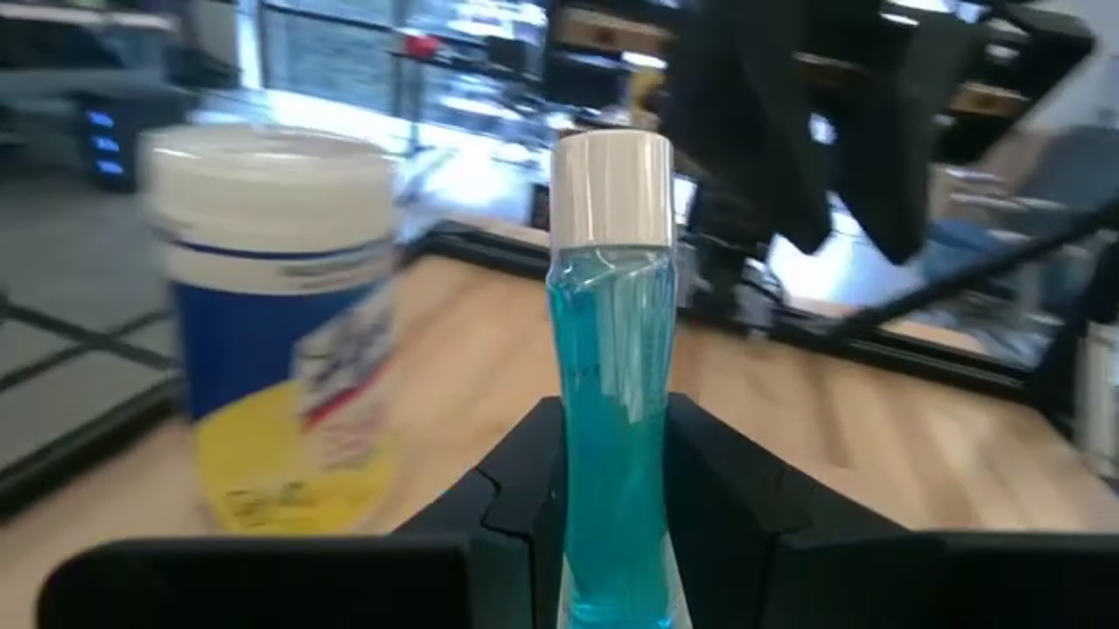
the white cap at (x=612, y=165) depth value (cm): 9.4
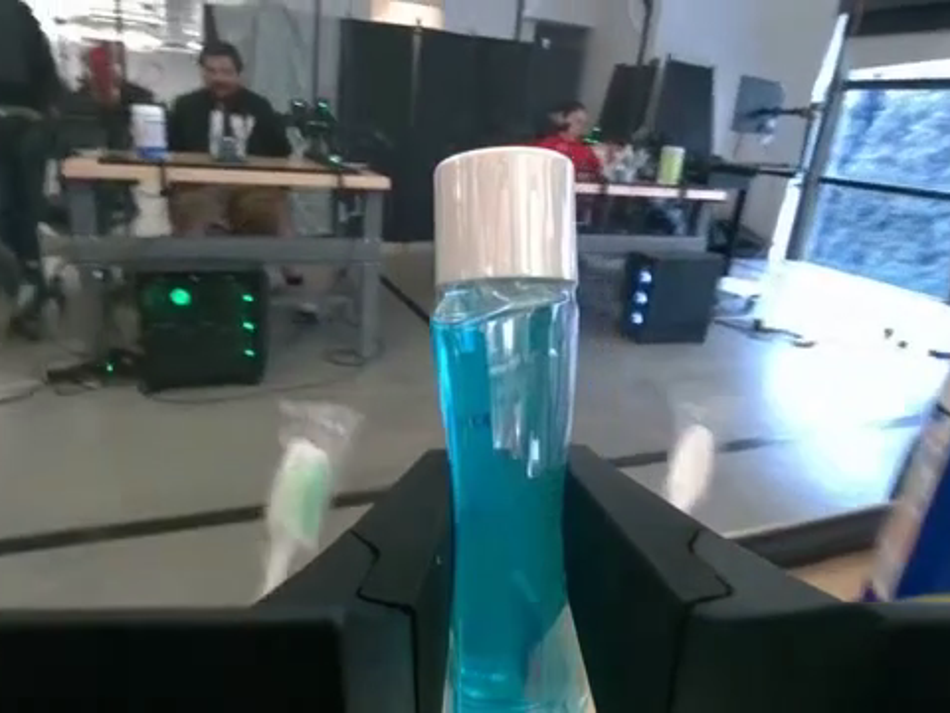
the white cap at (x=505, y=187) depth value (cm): 9.4
